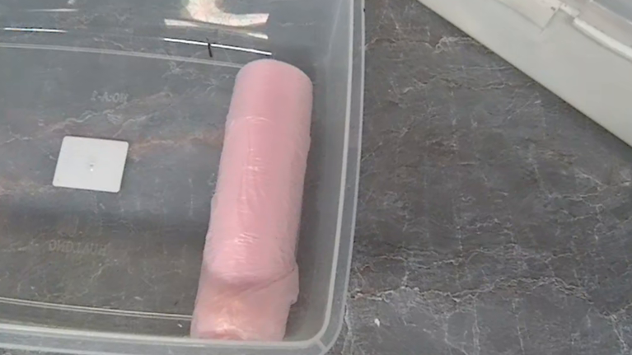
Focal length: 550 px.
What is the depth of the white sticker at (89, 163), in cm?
33.7
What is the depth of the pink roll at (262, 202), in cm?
28.4
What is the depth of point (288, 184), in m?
0.291
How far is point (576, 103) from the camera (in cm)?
33.9
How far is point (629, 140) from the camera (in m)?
0.332
